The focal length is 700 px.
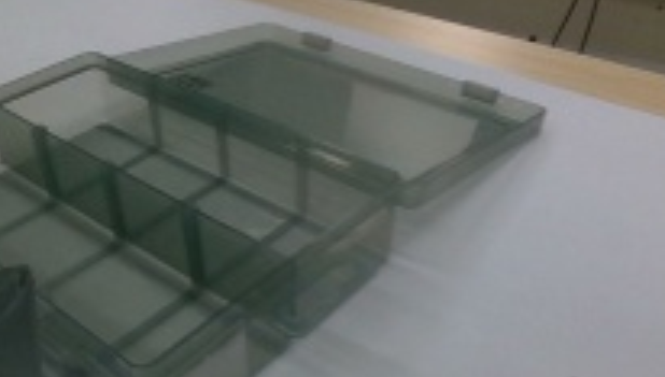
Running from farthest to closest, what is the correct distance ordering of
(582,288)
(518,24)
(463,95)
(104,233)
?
1. (518,24)
2. (463,95)
3. (104,233)
4. (582,288)

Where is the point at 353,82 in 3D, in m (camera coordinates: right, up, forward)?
(0.012, 0.061, 0.418)

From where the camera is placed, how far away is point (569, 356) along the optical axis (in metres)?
0.248

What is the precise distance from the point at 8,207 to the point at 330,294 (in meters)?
0.166

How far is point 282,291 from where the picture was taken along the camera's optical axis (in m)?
0.224

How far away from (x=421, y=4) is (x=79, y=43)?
4.378 feet

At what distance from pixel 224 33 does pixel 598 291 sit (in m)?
0.306

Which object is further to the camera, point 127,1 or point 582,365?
point 127,1

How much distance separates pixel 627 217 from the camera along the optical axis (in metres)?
0.318

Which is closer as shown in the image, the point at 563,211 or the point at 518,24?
the point at 563,211

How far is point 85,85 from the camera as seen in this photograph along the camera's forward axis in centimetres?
36.4

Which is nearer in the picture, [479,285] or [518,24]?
[479,285]

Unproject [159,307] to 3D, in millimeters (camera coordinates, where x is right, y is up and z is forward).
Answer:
(-66, -46, 263)

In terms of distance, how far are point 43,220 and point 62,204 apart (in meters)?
0.013

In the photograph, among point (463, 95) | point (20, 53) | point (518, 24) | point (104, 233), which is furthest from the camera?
point (518, 24)

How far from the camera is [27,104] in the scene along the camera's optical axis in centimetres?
34.2

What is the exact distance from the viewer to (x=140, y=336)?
25.0cm

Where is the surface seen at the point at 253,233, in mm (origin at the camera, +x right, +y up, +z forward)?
(-34, -20, 302)

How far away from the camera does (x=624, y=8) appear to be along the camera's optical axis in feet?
4.767

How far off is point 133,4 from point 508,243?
36.5 centimetres

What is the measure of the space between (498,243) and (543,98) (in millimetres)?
141

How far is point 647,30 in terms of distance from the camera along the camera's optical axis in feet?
4.758

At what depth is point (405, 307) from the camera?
0.268m
